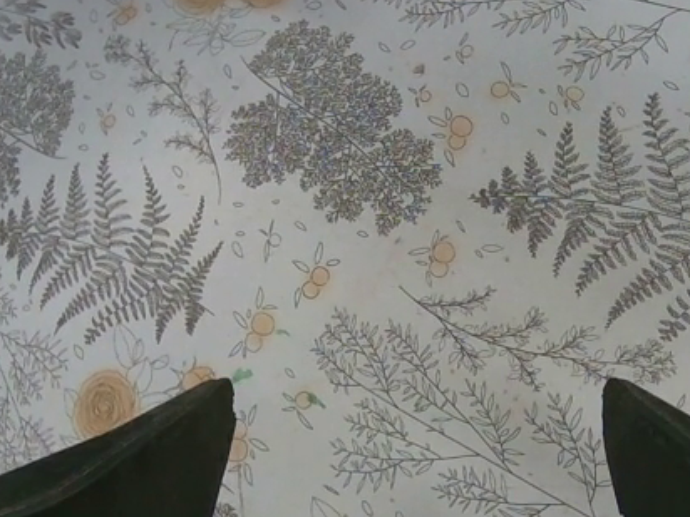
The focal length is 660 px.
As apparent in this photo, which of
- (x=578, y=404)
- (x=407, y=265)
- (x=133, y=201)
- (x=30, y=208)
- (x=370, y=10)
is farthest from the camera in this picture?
(x=30, y=208)

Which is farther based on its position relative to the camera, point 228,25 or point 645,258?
point 228,25

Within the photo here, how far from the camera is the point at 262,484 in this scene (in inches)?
11.97

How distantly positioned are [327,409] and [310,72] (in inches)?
6.64

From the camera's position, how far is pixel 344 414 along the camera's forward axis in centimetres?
29.6

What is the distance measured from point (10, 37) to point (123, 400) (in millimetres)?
244

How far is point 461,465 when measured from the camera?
270mm

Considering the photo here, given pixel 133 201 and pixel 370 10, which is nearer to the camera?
pixel 370 10

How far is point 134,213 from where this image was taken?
14.51 inches

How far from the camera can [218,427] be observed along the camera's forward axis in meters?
0.140

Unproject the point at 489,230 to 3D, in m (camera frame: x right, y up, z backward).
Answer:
(0.064, 0.013, -0.288)

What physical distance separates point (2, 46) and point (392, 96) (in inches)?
10.40

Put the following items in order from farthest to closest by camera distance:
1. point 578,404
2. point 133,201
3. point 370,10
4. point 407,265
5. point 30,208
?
point 30,208 → point 133,201 → point 370,10 → point 407,265 → point 578,404

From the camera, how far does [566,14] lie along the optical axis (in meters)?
0.297

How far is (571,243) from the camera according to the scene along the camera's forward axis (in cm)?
27.3

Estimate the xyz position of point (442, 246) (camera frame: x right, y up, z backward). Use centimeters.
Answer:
(4.4, 0.5, -29.5)

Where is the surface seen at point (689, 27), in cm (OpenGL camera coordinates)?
(14.7, 9.9, -27.4)

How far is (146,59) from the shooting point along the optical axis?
1.278ft

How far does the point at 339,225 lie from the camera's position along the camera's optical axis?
12.54 inches

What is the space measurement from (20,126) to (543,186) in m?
0.310

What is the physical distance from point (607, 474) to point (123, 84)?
1.070 feet

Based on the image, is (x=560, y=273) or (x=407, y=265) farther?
(x=407, y=265)

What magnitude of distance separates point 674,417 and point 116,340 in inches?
11.94
